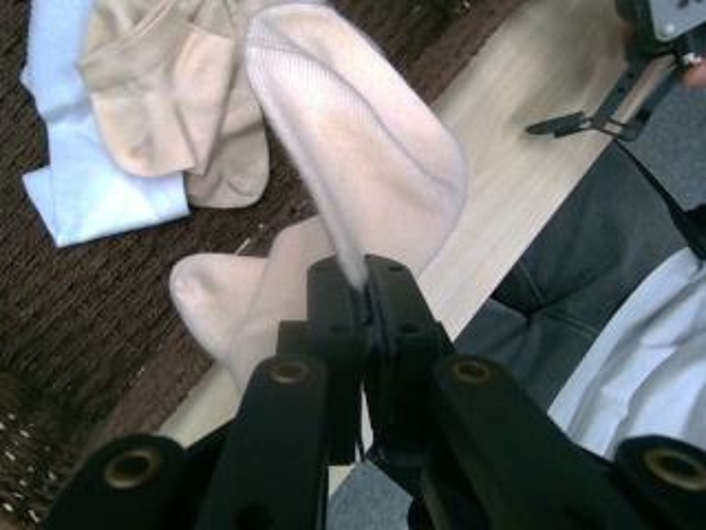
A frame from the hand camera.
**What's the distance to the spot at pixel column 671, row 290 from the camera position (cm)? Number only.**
51.0

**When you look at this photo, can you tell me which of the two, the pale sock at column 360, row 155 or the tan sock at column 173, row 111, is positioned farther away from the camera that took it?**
tan sock

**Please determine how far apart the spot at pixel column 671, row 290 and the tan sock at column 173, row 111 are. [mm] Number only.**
501

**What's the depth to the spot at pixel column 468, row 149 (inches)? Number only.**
14.5

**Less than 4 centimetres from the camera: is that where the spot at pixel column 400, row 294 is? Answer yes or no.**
No

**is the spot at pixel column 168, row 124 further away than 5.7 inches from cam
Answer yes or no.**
Yes

